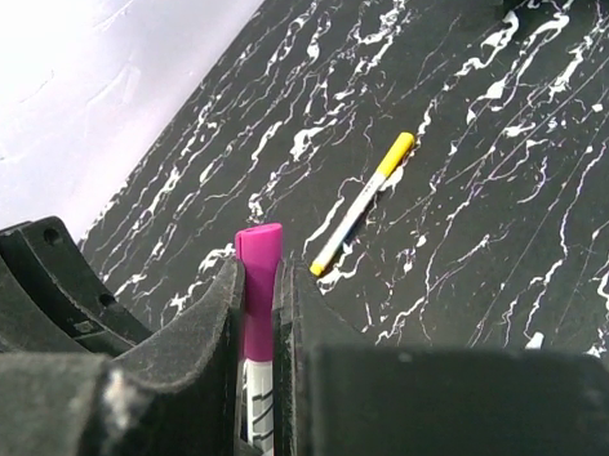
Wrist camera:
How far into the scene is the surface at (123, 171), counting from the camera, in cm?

67.7 centimeters

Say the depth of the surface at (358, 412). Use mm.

33 millimeters

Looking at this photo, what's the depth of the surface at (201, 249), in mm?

510 millimeters

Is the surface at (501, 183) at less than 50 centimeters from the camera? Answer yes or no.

yes

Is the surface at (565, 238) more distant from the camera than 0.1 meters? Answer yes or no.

yes

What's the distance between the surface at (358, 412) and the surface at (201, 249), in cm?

48.9 centimeters

